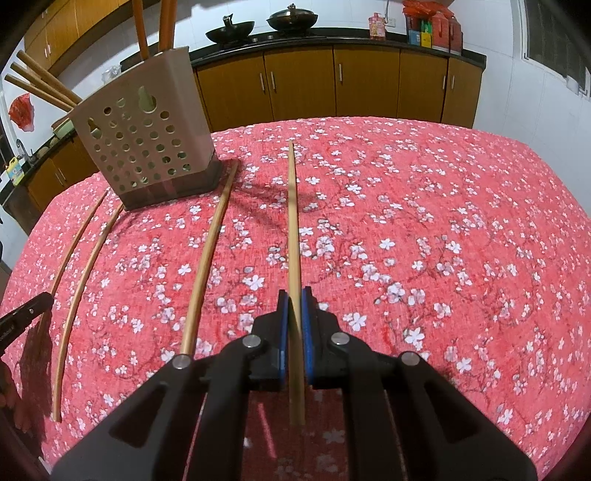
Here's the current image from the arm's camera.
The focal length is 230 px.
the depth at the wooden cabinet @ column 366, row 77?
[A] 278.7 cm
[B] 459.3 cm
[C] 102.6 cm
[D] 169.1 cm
[C] 102.6 cm
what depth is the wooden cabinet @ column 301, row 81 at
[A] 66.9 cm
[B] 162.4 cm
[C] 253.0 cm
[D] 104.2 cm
[D] 104.2 cm
